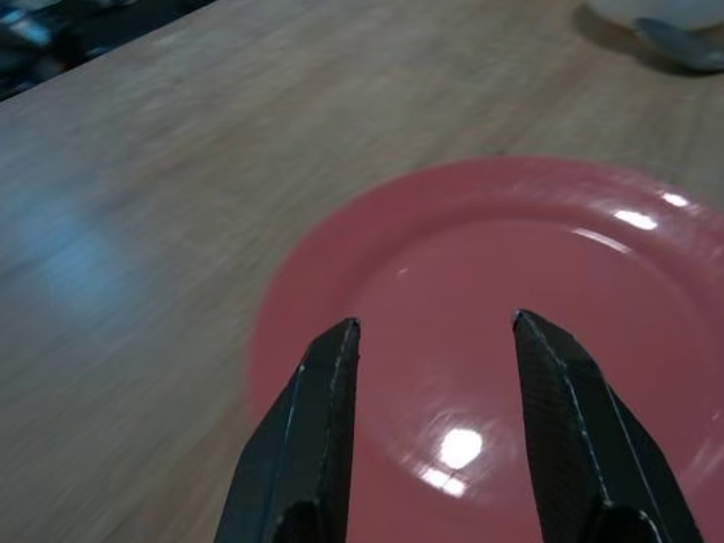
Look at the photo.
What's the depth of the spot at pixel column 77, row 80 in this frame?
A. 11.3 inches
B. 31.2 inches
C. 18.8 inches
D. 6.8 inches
C
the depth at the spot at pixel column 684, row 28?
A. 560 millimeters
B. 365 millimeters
B
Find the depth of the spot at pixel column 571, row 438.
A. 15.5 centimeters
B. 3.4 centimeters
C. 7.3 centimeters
C
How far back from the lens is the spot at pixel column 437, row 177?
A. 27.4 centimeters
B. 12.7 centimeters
A
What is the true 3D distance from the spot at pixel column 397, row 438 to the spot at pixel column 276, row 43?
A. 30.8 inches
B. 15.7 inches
B
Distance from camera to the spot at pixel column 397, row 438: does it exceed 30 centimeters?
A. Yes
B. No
B
